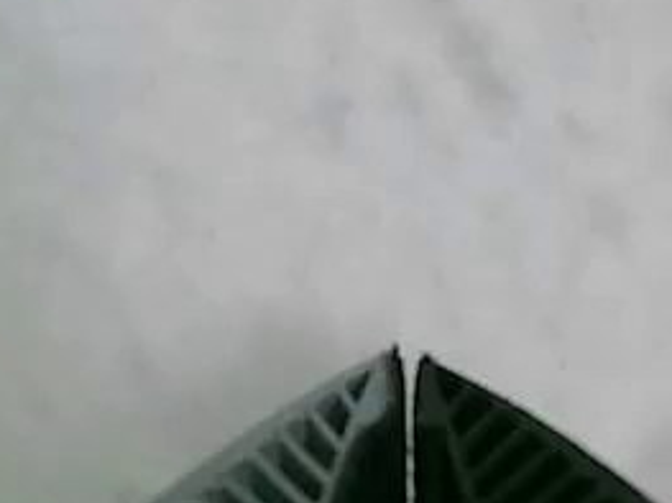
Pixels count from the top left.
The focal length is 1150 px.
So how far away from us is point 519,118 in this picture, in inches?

Point 519,118 sits about 5.7 in away.

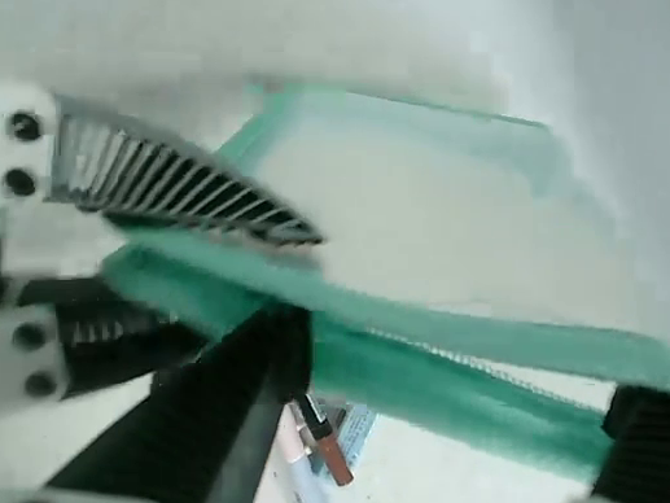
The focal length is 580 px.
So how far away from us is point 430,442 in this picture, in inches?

Point 430,442 sits about 11.6 in away.

